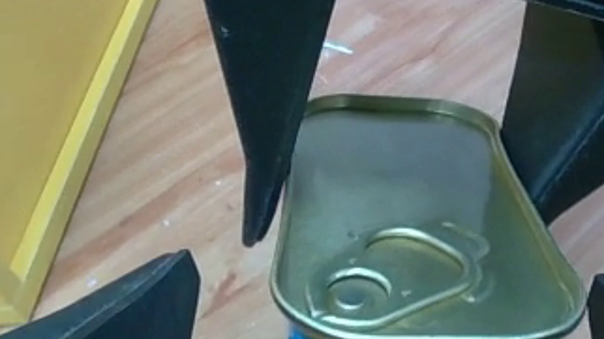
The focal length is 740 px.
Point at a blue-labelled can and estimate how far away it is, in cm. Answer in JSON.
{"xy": [430, 294], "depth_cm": 12.4}
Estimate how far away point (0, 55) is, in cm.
30.3
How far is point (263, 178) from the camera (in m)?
0.152
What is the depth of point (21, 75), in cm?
31.6
